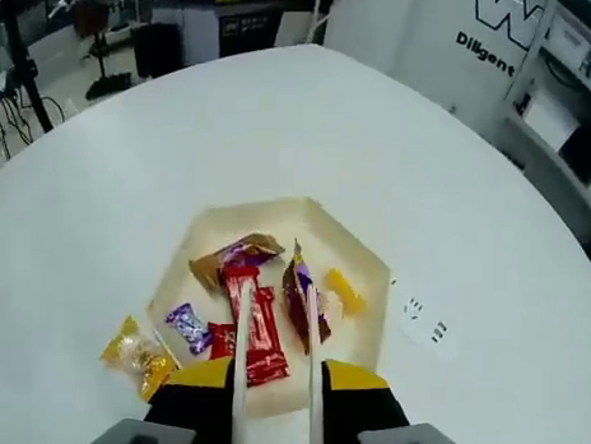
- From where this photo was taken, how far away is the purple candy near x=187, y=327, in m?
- About 0.200 m from the camera.
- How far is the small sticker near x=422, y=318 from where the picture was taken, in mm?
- Approximately 255 mm.
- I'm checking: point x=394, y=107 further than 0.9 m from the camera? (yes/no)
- no
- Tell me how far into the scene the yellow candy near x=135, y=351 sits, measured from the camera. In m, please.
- 0.174 m or so.
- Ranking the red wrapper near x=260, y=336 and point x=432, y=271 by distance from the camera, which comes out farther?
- Point x=432, y=271 is farther.
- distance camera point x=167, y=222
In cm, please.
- It's 27.8 cm away.
